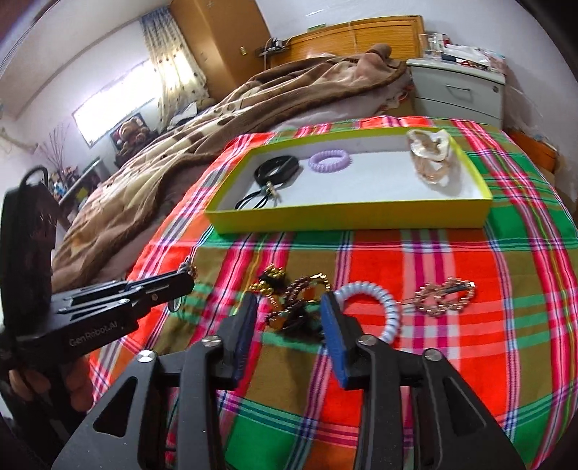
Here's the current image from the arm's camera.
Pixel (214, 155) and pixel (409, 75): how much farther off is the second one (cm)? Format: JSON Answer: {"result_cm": 10.4}
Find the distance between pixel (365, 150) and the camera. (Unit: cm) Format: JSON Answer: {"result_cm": 26.6}
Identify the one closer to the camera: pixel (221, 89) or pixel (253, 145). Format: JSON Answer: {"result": "pixel (253, 145)"}
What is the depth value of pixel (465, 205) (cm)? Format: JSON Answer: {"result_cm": 13.2}
